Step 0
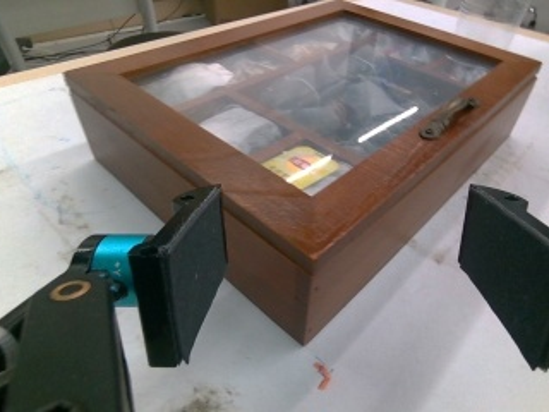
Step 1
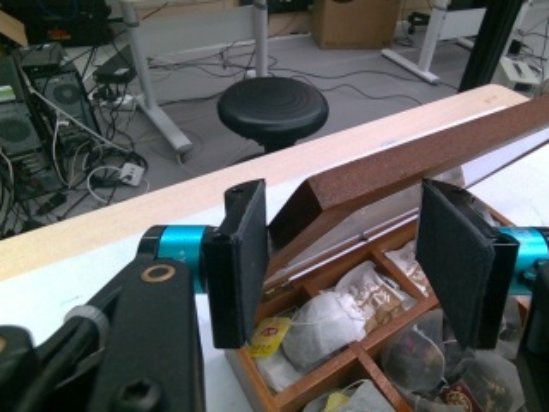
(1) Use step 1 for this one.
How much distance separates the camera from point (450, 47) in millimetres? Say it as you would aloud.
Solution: two thousand six hundred eighty-two millimetres
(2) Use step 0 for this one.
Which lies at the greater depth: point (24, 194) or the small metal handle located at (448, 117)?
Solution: point (24, 194)
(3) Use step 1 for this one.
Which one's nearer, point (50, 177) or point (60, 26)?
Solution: point (50, 177)
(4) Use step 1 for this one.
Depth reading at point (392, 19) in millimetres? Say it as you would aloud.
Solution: two thousand five hundred eighteen millimetres
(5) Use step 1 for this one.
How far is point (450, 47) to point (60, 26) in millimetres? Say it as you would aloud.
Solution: two thousand six hundred thirty-seven millimetres
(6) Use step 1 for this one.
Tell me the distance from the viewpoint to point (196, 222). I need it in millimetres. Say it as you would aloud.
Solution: three hundred eighty-five millimetres
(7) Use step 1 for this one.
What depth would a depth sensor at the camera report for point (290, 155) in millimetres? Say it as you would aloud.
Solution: four hundred ninety-seven millimetres
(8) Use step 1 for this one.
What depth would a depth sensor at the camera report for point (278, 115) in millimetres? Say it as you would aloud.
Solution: nine hundred ninety-eight millimetres
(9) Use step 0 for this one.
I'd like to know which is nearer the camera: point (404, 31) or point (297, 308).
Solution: point (297, 308)
